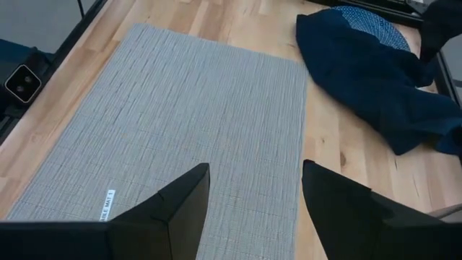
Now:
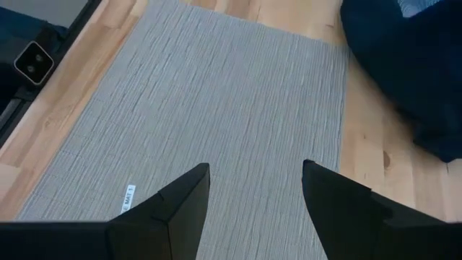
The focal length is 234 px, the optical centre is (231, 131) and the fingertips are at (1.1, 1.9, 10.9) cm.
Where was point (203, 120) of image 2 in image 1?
[177, 130]
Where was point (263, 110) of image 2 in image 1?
[232, 119]
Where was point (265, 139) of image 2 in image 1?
[233, 145]
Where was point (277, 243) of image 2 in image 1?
[245, 235]
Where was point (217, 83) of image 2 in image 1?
[191, 97]
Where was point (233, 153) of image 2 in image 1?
[204, 158]
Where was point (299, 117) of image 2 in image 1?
[265, 125]
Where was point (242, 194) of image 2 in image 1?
[213, 194]
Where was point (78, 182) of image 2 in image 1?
[61, 189]
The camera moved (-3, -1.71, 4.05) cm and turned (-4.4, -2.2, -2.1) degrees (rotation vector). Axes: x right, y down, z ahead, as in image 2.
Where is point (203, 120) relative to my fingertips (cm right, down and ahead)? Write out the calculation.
In image 1: (177, 130)
Lens distortion: small
Corrected for the turn = (177, 130) rotated by (4.4, 2.2, 2.1) degrees = (187, 110)
Parallax in x = 187 - 203 = -16 px
Pixels from centre = 187 - 231 = -44 px
Depth = (focal length * move right - pixels from centre * move ahead) / parallax = (234 * (-3) - (-44) * 4.05) / (-16) = (-702 - (-178.2)) / (-16) = -523.8 / (-16) = 32.7 cm
Right of the camera = (x - centre x) * depth / focal length = (203 - 231) * 32.7 / 234 = -3.9 cm
Down from the camera = (y - centre y) * depth / focal length = (120 - 131) * 32.7 / 234 = -1.5 cm
From the fingertips = (right, down, depth) - fingertips = (-3.9, -1.5, 32.7) - (1.1, 1.9, 10.9) = (-5.0, -3.4, 21.8) cm
Would closing now pinch that exact spot? no
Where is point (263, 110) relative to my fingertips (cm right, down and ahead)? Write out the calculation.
In image 1: (232, 119)
Lens distortion: small
Corrected for the turn = (232, 119) rotated by (4.4, 2.2, 2.1) degrees = (242, 101)
Parallax in x = 242 - 263 = -21 px
Pixels from centre = 242 - 231 = 11 px
Depth = (focal length * move right - pixels from centre * move ahead) / parallax = (234 * (-3) - 11 * 4.05) / (-21) = (-702 - 44.55) / (-21) = -746.55 / (-21) = 35.5 cm
Right of the camera = (x - centre x) * depth / focal length = (263 - 231) * 35.5 / 234 = 4.9 cm
Down from the camera = (y - centre y) * depth / focal length = (110 - 131) * 35.5 / 234 = -3.2 cm
From the fingertips = (right, down, depth) - fingertips = (4.9, -3.2, 35.5) - (1.1, 1.9, 10.9) = (3.8, -5.1, 24.6) cm
Would closing now pinch that exact spot? no
